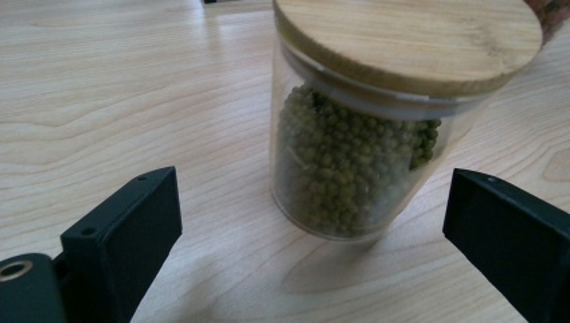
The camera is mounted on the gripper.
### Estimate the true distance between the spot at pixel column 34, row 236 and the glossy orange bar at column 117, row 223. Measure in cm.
Not in view.

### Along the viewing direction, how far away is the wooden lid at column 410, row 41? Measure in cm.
6.4 cm.

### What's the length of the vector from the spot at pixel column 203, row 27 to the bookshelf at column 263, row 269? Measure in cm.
No bookshelf in this image.

